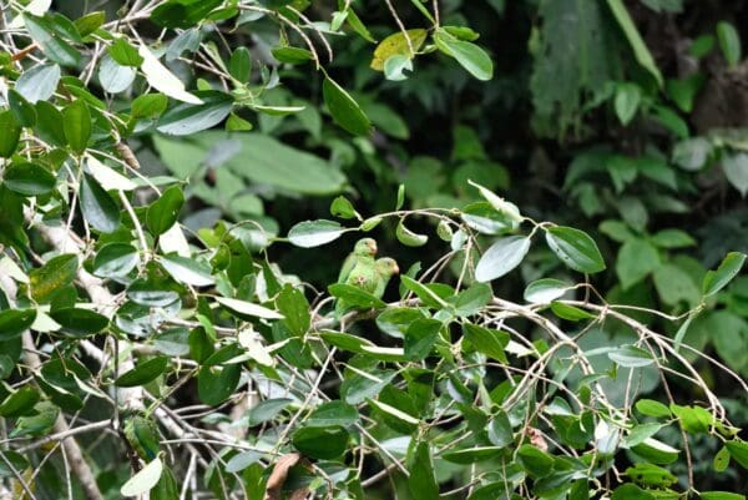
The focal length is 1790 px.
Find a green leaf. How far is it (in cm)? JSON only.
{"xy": [196, 114], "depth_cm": 289.9}
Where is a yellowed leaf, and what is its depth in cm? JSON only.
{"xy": [398, 46], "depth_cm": 321.5}
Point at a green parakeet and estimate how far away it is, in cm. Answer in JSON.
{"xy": [369, 278], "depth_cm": 302.9}
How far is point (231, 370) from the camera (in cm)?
289.1
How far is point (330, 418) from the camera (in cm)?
284.0
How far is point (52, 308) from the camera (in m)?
2.733
